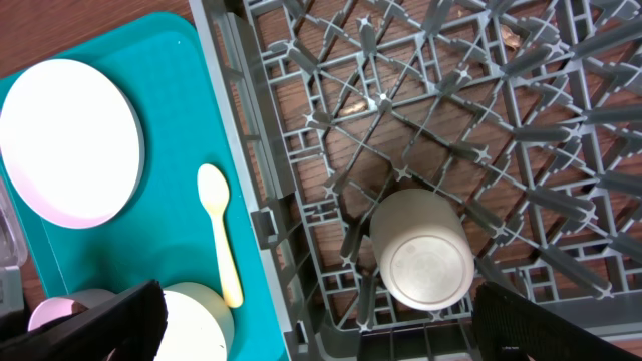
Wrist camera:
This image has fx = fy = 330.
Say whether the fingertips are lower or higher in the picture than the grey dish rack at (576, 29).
lower
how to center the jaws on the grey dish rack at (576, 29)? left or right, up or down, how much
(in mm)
right: 204, up: 73
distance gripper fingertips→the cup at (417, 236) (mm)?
120
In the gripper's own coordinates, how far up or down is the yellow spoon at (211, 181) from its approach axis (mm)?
down: 71
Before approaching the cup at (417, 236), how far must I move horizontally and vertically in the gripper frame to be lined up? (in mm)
right: 60, down: 43
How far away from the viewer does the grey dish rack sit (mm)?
256
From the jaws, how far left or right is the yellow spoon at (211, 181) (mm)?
left: 112
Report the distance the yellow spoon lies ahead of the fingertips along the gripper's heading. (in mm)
234
